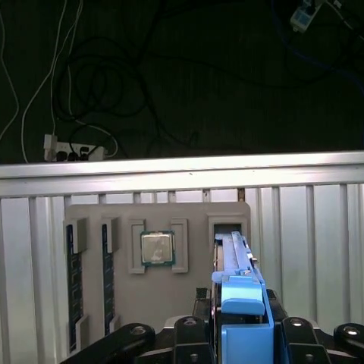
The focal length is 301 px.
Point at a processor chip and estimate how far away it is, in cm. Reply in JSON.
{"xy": [158, 248], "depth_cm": 32.6}
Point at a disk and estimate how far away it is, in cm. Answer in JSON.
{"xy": [234, 254], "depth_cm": 19.6}
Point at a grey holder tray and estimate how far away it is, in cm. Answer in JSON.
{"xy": [194, 216], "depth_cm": 33.8}
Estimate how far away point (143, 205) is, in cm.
33.8
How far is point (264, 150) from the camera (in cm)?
118.2
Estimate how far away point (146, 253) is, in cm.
32.5
